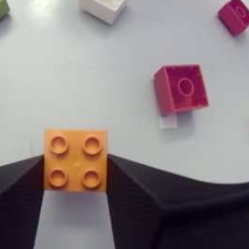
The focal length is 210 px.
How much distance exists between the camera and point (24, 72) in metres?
0.136

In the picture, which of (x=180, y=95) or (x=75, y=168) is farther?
(x=180, y=95)

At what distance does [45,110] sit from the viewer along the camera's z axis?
0.137m

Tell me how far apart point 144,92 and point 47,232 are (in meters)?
0.123

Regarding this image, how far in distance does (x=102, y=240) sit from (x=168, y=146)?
0.084 m

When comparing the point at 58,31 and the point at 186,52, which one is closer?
the point at 58,31

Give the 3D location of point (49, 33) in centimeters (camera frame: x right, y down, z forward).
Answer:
(-5.6, -7.0, 14.4)

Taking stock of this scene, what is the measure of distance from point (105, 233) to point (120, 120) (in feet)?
0.271

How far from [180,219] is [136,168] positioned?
40 millimetres

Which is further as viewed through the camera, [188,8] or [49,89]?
[188,8]

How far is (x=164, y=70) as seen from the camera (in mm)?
138

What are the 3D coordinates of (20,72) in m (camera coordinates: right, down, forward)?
(-0.074, -0.037, 0.135)

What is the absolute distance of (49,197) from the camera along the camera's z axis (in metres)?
0.132

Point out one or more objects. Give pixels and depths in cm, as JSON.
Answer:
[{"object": "orange duplo brick", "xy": [76, 159], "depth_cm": 10.1}]

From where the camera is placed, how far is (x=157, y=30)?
0.168 m

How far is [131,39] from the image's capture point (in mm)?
160

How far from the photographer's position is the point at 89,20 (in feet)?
0.502

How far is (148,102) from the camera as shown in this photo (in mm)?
157
